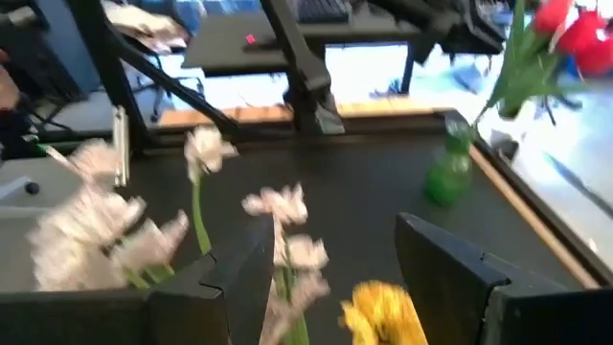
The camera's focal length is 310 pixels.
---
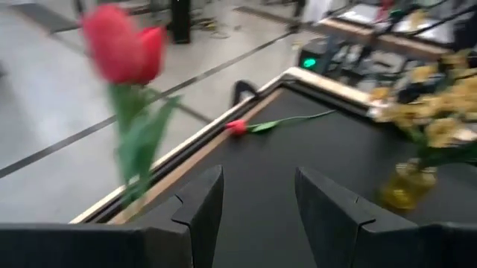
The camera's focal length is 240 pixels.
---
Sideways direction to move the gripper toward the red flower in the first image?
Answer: Right
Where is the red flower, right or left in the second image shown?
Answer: Left
